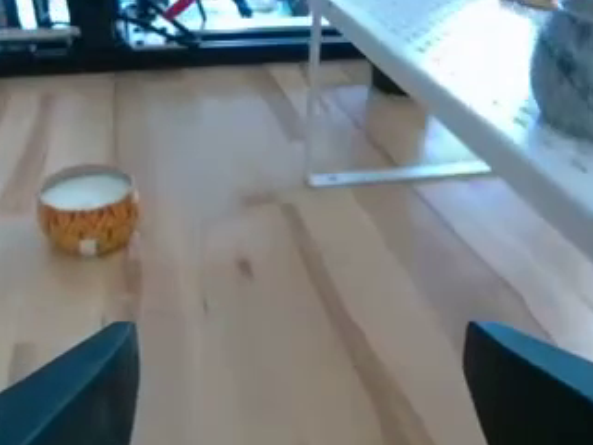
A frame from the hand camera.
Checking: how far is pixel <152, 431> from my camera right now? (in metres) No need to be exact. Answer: roughly 0.25m
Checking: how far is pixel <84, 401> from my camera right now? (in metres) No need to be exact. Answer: roughly 0.08m
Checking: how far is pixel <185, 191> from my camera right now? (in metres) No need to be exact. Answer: roughly 0.43m
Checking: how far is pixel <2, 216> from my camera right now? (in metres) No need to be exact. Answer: roughly 0.38m
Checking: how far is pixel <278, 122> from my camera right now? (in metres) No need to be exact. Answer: roughly 0.53m
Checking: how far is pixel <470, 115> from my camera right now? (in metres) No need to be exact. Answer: roughly 0.21m
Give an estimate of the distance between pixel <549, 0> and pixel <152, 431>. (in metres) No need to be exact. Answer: roughly 0.31m
